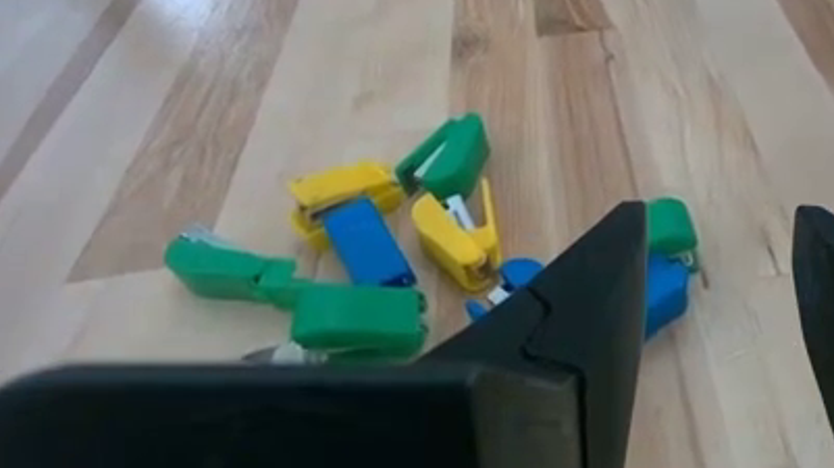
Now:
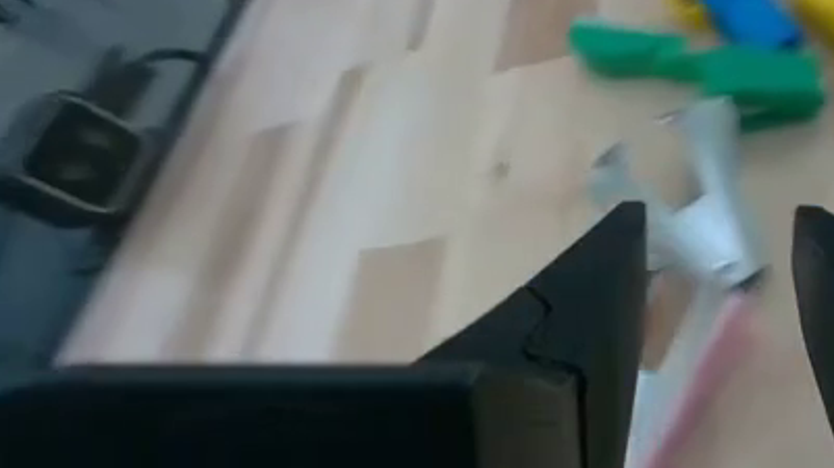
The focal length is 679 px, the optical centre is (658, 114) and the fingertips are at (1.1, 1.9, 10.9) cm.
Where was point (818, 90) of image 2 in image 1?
[418, 328]
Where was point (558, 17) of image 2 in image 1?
[170, 218]
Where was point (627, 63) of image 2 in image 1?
[224, 286]
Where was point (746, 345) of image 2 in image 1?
out of view
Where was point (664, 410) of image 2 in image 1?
out of view
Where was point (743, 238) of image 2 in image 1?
out of view
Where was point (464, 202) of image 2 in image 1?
out of view
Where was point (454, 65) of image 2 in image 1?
[22, 267]
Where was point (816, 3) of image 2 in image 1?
[430, 240]
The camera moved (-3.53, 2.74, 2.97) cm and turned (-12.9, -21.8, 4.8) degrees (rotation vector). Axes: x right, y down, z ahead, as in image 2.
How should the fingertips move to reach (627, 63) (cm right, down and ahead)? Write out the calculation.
In image 1: (224, 286)
Lens distortion: small
Without the rotation = (224, 286) rotated by (12.9, 21.8, -4.8) degrees = (543, 135)
Disparity in x = 543 − 627 = -84 px
Pixels from centre = 543 − 658 = -115 px
Depth = (focal length × move right − pixels from centre × move ahead) / disparity = (679 × (-3.53) − (-115) × 2.97) / (-84) = (-2396.87 − (-341.55)) / (-84) = -2055.32 / (-84) = 24.5 cm
Right of the camera = (x − centre x) × depth / focal length = (627 − 658) × 24.5 / 679 = -1.1 cm
Down from the camera = (y − centre y) × depth / focal length = (63 − 114) × 24.5 / 679 = -1.8 cm
Offset = (right, down, depth) − fingertips = (-1.1, -1.8, 24.5) − (1.1, 1.9, 10.9) = (-2.2, -3.7, 13.6) cm
Is that point where the fingertips would close? no
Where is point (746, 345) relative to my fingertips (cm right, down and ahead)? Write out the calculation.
In image 1: out of view, so can't triangulate
Depth ≈ 18.1 cm
Right of the camera = (x − centre x) × depth / focal length = (746 − 658) × 18.1 / 679 = 2.3 cm
Down from the camera = (y − centre y) × depth / focal length = (345 − 114) × 18.1 / 679 = 6.2 cm
Offset = (right, down, depth) − fingertips = (2.3, 6.2, 18.1) − (1.1, 1.9, 10.9) = (1.2, 4.3, 7.2) cm
Is that point where the fingertips would close? no
